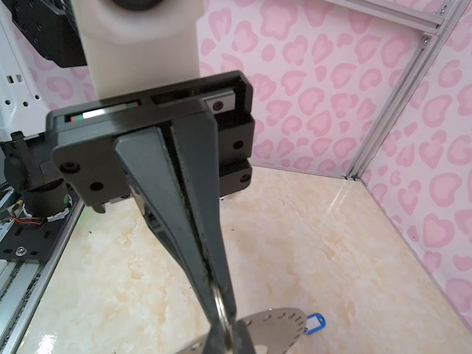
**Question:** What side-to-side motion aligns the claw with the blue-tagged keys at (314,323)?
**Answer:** 0.140 m right

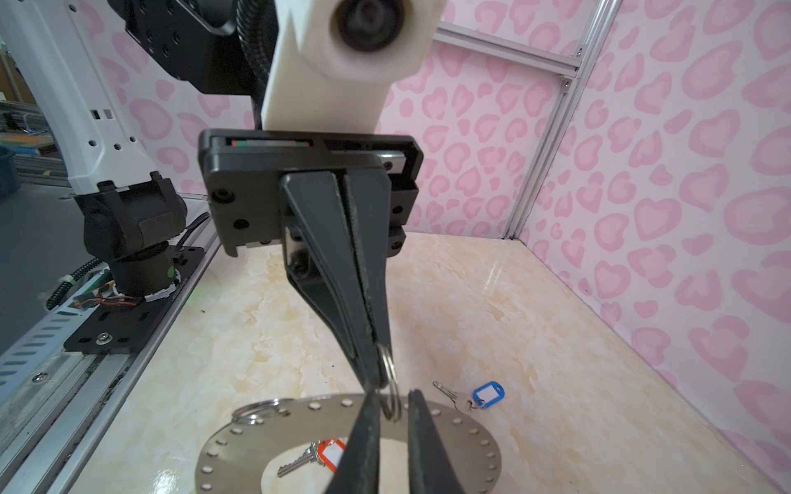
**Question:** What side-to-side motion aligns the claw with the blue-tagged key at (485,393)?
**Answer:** 0.119 m right

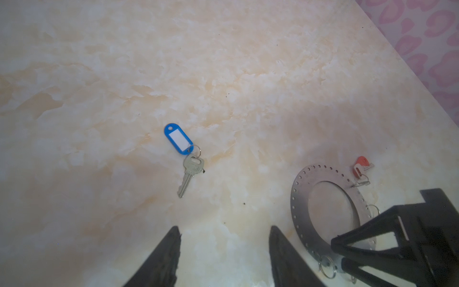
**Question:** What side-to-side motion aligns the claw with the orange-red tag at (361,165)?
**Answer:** 0.252 m right

